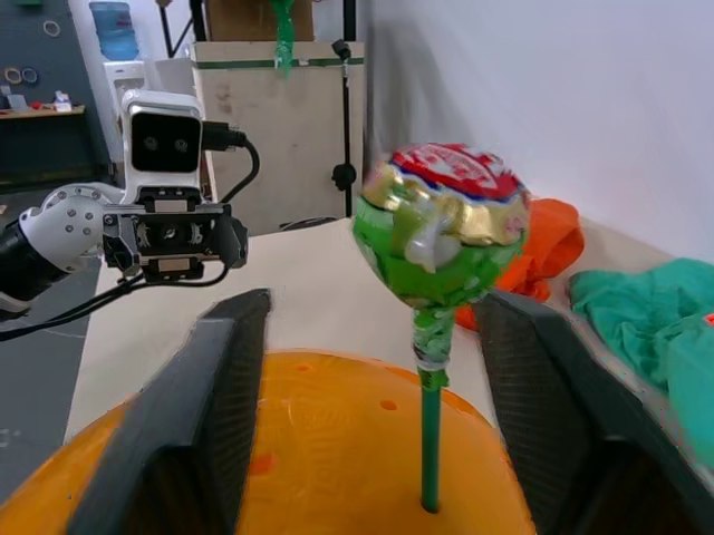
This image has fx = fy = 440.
The real-world distance between the spot at pixel x=691, y=264 and the spot at pixel x=239, y=467 is approximately 64.5 cm.
The spot at pixel x=466, y=270 and the spot at pixel x=286, y=441 are 8.6 cm apart.
Looking through the camera, the spot at pixel x=239, y=467 is about 7.3 cm away.
Between the spot at pixel x=560, y=396 and the spot at pixel x=589, y=291, the one lying at greater depth is the spot at pixel x=589, y=291.
